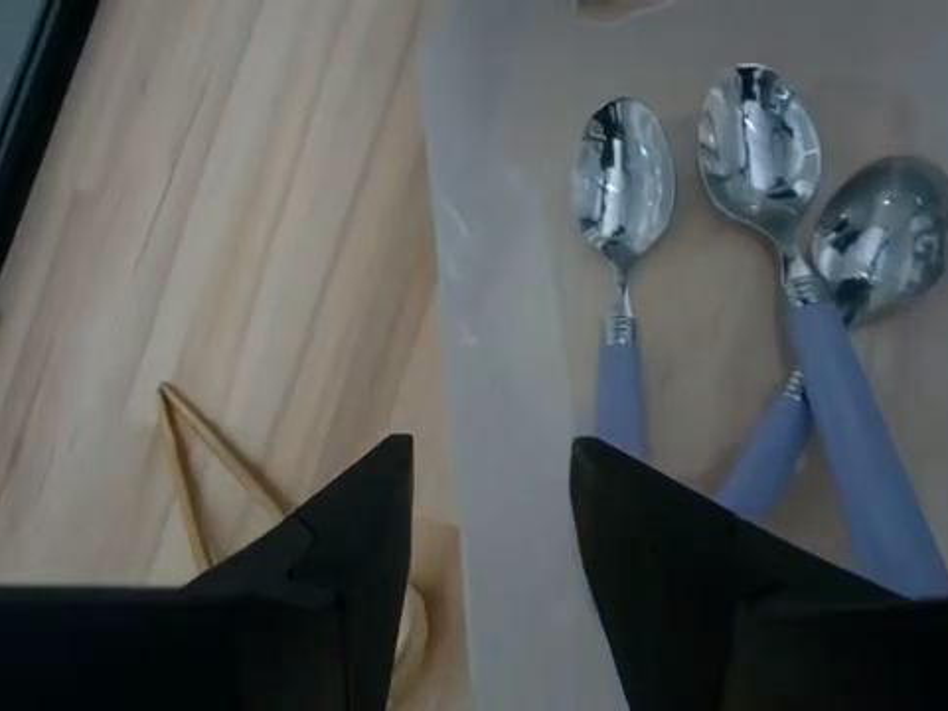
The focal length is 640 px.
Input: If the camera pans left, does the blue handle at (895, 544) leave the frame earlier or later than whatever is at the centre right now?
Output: earlier
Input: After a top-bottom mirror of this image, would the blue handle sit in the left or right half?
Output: right
